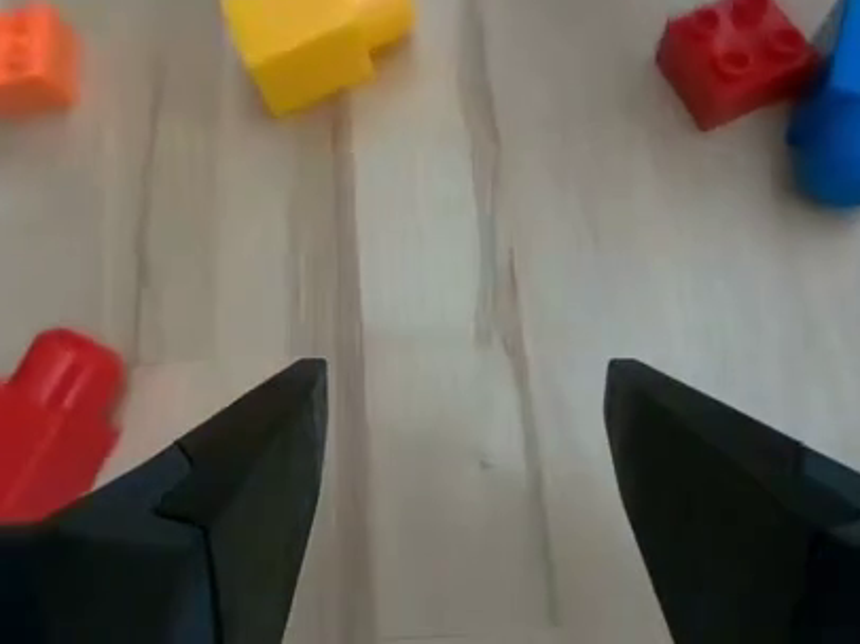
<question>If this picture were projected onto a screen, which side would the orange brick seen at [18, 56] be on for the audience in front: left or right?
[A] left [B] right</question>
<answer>A</answer>
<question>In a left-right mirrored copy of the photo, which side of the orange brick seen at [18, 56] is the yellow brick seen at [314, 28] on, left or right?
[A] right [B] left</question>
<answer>B</answer>
